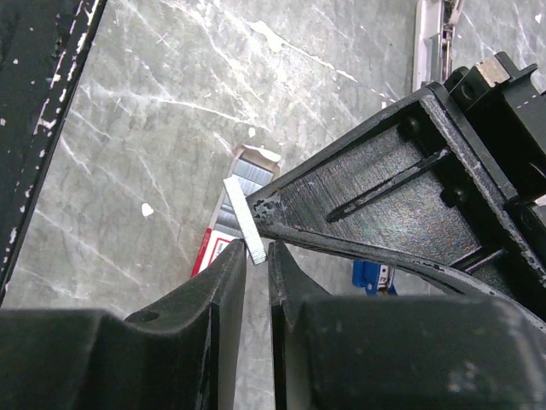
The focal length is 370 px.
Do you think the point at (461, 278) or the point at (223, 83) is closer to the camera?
the point at (461, 278)
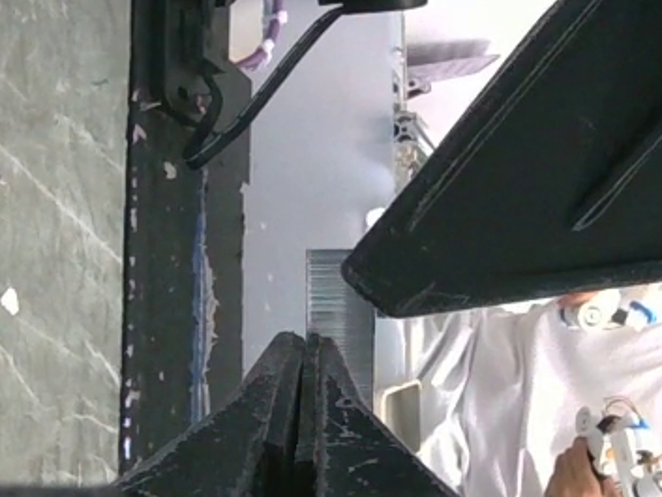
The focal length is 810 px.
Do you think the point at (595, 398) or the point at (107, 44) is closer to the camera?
the point at (107, 44)
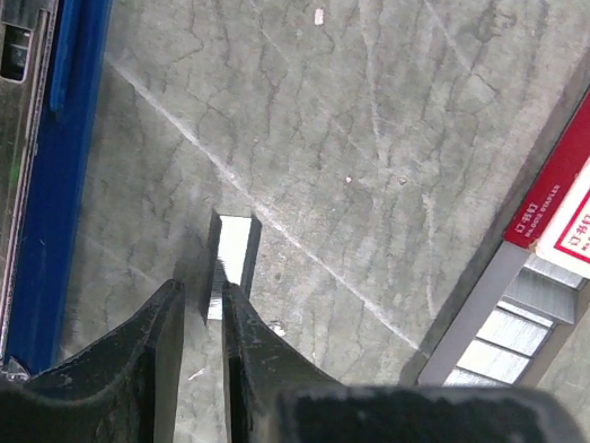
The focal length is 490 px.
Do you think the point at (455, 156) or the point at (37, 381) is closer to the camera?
the point at (37, 381)
